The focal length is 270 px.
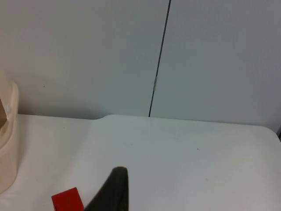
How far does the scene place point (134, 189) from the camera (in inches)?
23.45

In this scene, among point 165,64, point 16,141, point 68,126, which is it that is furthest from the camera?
point 68,126

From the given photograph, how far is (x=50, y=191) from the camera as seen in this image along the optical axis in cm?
56.9

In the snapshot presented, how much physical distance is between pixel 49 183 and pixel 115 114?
0.275 metres

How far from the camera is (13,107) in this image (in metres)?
0.543

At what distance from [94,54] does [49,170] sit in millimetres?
284

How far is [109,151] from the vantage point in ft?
2.204

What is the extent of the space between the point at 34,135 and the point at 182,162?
38.0 cm

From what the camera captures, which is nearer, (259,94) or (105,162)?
(105,162)

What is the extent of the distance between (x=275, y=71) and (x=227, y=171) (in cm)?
27.5

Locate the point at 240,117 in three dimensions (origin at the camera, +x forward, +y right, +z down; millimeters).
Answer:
(792, 294, 11)

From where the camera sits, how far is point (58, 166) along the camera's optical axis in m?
0.621

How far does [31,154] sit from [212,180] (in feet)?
1.422

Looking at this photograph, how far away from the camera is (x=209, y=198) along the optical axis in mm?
601

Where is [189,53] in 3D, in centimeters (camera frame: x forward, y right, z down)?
(62.9, 11.5, -13.9)

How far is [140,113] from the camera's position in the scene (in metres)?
0.779

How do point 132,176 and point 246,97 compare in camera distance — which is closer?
point 132,176

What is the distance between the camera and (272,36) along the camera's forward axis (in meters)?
0.599

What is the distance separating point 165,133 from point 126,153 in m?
0.136

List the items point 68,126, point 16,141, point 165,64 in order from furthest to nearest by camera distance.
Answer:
point 68,126 → point 165,64 → point 16,141

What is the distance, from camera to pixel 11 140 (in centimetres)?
50.1

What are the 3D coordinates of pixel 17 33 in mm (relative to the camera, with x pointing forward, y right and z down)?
(593, -268, -174)

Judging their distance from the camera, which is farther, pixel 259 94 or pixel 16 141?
pixel 259 94
